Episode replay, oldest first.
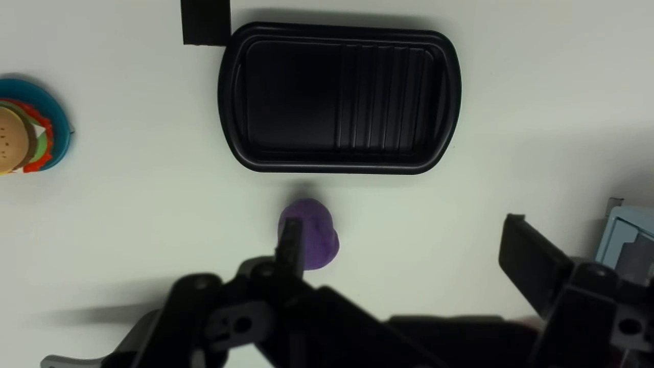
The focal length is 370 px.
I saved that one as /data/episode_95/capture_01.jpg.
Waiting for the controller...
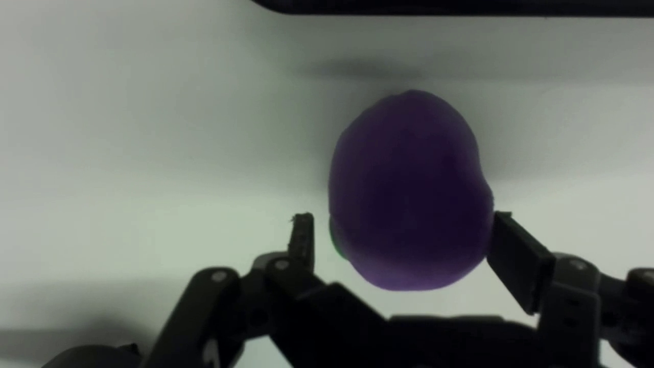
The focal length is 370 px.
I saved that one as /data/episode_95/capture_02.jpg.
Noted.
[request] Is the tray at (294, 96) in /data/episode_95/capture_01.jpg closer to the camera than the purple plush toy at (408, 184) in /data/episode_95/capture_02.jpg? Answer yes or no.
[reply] No
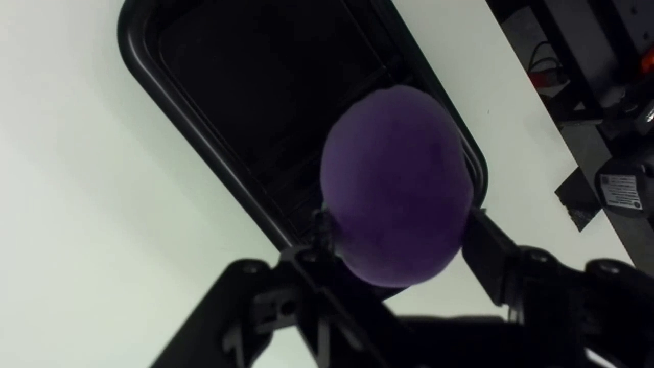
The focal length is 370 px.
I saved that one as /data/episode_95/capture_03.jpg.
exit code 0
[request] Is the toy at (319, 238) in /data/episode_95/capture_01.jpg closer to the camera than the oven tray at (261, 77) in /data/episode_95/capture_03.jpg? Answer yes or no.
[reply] No
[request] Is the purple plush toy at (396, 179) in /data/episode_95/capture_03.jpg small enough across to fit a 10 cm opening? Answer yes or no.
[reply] Yes
